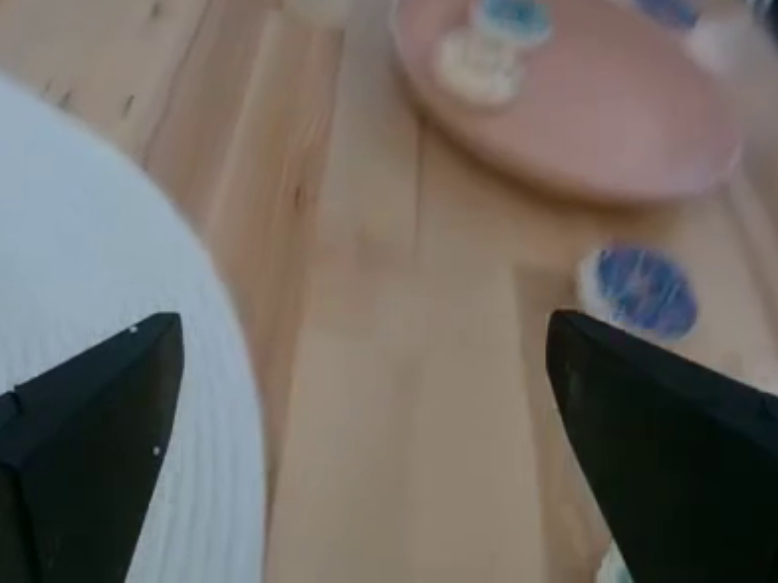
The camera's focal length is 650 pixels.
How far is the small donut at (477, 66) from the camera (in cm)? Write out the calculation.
Physical size ≈ 4.5 cm
Opposite edges: (437, 50), (516, 90)
Apparent size = √((516 − 437)² + (90 − 50)²) = 89 px
Depth = focal length × physical size ÷ apparent size = 650 × 4.5 ÷ 89 = 32.9 cm
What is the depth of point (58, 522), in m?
0.067
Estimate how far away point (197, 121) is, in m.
0.290
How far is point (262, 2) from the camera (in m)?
0.365
